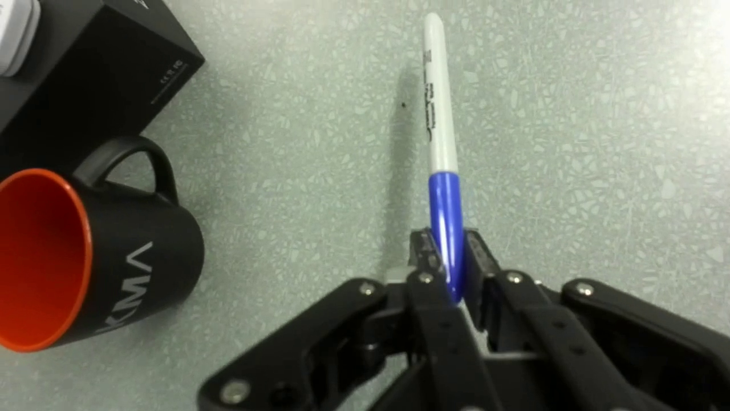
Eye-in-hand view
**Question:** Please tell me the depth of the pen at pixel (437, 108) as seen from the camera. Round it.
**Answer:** Depth: 18 centimetres.

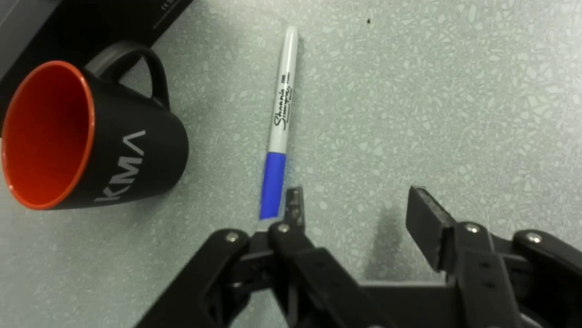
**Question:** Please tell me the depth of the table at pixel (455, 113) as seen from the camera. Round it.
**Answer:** Depth: 18 centimetres.

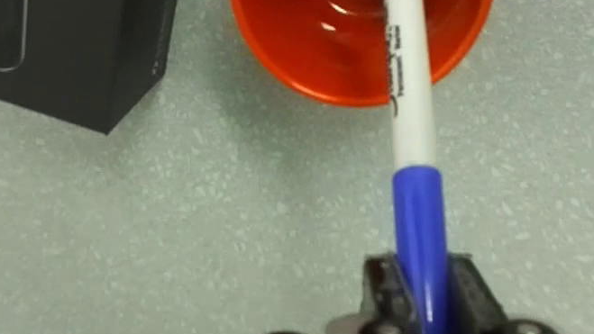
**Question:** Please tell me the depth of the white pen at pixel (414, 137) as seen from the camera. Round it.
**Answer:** Depth: 17 centimetres.

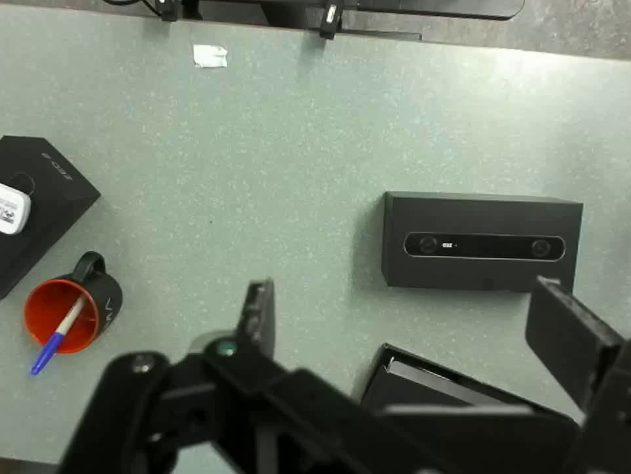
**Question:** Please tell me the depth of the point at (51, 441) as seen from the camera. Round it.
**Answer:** Depth: 67 centimetres.

